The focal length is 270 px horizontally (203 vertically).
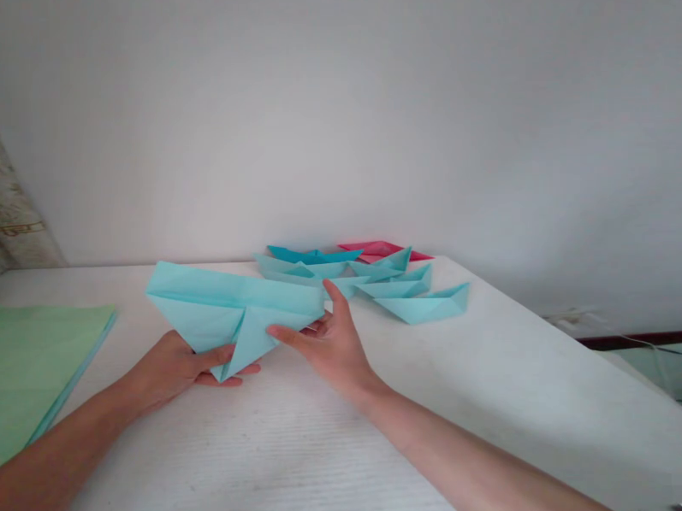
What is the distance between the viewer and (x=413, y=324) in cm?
45.4

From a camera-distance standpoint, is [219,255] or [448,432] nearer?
[448,432]

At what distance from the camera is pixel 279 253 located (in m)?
0.53

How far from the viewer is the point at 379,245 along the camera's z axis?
62.0 centimetres

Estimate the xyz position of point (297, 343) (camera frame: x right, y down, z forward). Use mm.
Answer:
(-46, 121, 282)

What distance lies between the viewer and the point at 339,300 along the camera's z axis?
33.1 cm

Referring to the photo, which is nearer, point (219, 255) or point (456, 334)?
point (456, 334)

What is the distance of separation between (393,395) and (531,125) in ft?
3.52

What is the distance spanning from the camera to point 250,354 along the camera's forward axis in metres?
0.27

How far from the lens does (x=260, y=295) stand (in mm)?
296

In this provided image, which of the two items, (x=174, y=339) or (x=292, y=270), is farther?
(x=292, y=270)

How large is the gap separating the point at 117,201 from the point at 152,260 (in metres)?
0.22

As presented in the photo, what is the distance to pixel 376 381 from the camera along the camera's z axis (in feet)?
0.93

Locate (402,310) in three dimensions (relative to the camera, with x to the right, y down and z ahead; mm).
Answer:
(83, 107, 445)

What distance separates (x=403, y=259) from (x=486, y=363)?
0.774 ft

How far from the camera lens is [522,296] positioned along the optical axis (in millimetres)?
1179

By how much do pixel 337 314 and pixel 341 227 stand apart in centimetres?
44.0

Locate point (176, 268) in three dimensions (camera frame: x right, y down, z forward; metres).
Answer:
(-0.164, 0.018, 0.236)

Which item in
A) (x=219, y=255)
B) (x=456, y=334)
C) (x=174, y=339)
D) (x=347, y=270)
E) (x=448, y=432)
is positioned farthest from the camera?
(x=219, y=255)

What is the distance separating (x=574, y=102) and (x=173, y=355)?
1.33 m

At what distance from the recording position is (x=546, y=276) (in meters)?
1.20

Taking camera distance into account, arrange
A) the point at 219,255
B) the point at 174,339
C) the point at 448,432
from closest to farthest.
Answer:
the point at 174,339
the point at 448,432
the point at 219,255

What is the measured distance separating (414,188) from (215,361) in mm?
738
